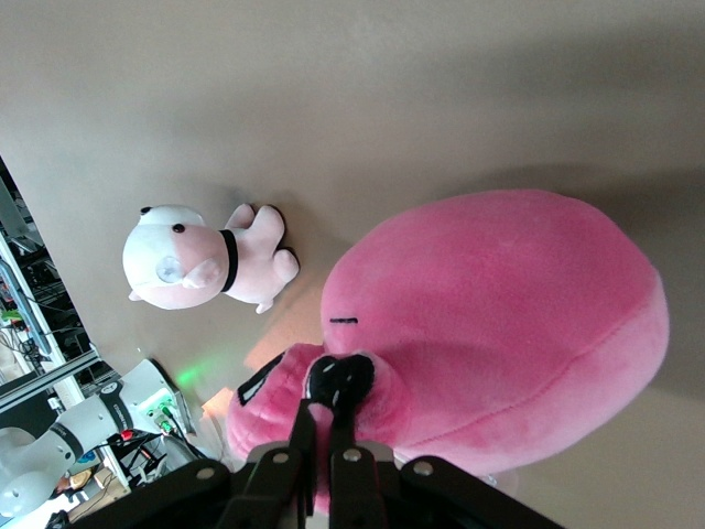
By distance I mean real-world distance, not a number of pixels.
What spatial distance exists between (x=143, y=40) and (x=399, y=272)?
21.99 inches

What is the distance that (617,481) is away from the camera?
0.36 metres

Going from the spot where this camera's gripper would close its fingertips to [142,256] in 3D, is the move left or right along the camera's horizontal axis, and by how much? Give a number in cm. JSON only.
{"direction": "left", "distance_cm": 20.0}

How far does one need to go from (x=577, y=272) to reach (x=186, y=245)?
0.37m

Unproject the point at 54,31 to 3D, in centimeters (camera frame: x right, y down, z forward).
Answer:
(-51.1, -39.9, 71.8)

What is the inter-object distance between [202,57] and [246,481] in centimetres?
50.1

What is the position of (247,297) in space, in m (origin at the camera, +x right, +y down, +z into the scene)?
(-0.130, 0.037, 0.514)

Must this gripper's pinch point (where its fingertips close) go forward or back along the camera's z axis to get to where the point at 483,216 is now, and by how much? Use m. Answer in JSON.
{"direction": "forward", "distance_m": 0.026}

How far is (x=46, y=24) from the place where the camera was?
725 mm

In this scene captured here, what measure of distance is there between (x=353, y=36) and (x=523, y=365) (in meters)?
0.30

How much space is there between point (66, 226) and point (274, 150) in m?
1.00

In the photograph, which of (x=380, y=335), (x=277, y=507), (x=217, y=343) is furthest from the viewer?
(x=217, y=343)

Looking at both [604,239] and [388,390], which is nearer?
[388,390]

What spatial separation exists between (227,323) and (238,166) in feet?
1.03

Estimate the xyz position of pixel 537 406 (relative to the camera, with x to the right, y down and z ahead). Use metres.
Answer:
(0.065, 0.050, 0.152)

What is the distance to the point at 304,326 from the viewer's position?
575 mm

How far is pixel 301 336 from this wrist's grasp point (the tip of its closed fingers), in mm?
433

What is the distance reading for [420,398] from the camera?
0.15 meters

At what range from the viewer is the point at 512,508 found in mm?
94

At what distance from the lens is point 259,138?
0.48 meters

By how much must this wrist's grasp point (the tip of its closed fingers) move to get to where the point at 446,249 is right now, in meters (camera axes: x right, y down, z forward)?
(0.050, -0.067, 0.017)

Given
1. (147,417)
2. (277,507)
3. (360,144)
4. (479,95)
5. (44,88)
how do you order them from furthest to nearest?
(147,417) > (44,88) > (360,144) > (479,95) > (277,507)

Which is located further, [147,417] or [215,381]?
[147,417]

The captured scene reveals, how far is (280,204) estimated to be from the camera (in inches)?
19.74

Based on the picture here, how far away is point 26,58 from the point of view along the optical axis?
2.797ft

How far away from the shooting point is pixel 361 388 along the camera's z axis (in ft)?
0.46

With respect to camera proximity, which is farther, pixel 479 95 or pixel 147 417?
pixel 147 417
